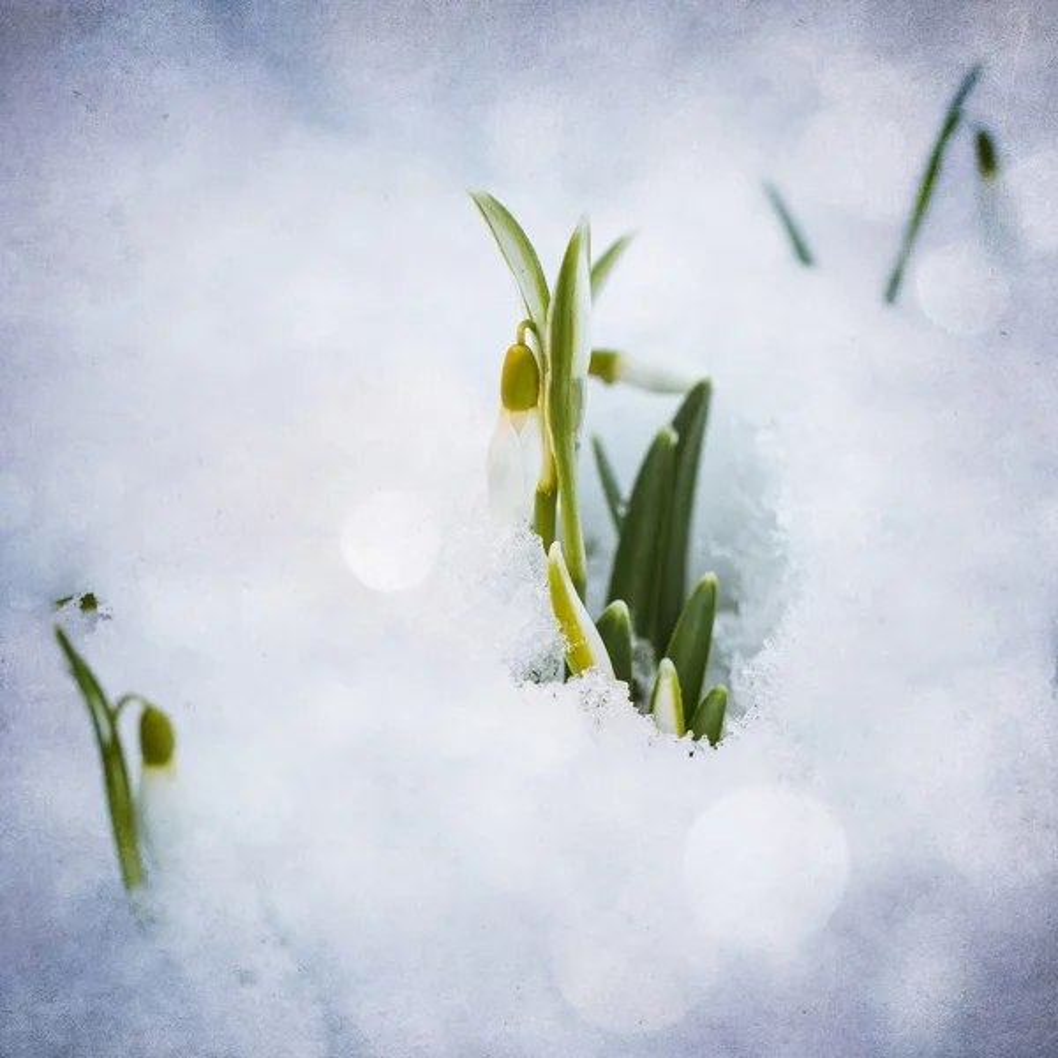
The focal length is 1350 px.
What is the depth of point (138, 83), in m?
0.18
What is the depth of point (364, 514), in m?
0.18
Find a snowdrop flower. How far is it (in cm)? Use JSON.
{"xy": [515, 438], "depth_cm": 17.9}
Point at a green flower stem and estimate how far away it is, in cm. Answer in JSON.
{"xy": [108, 764], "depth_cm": 18.1}
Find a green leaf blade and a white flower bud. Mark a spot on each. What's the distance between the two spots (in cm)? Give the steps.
Green leaf blade: at (570, 388), depth ≈ 17.5 cm
White flower bud: at (159, 792), depth ≈ 18.2 cm
Gap across the image ≈ 7.7 cm
Depth gap = 18.2 - 17.5 = 0.7 cm
Distance = √(gap across the image² + depth gap²) = √(7.7² + 0.7²) = 7.7 cm
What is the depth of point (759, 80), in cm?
19.3
